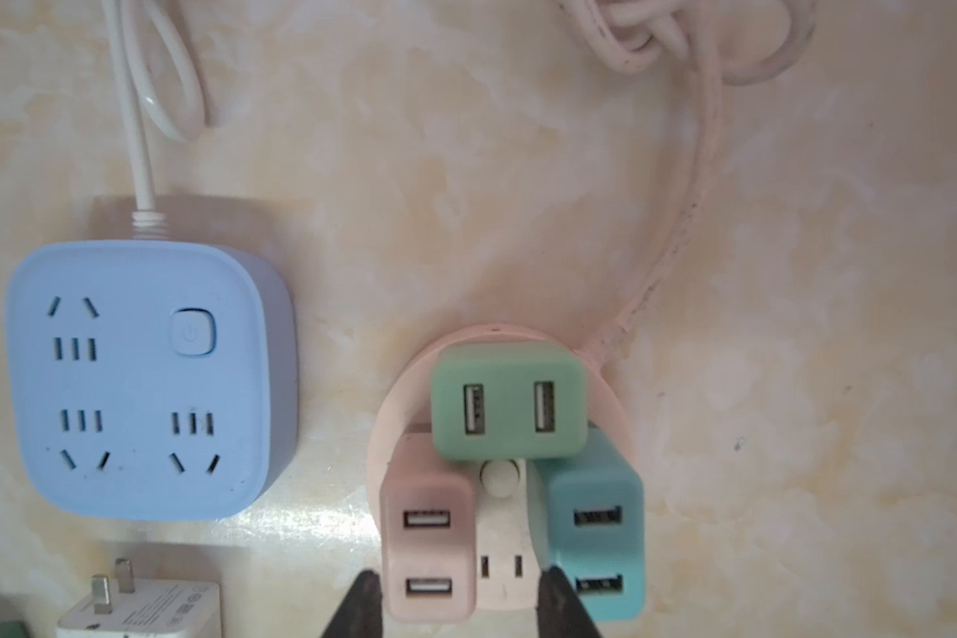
1. fingertips—the round socket at column 505, row 591 distance? Round it.
8 cm
2. Can you see if the teal plug at column 597, row 529 is left of the fingertips? True or false?
false
3. Tell me whether the jaws would still fall short of the pink plug at column 426, row 529 once pushed 4 cm along their axis. True or false?
false
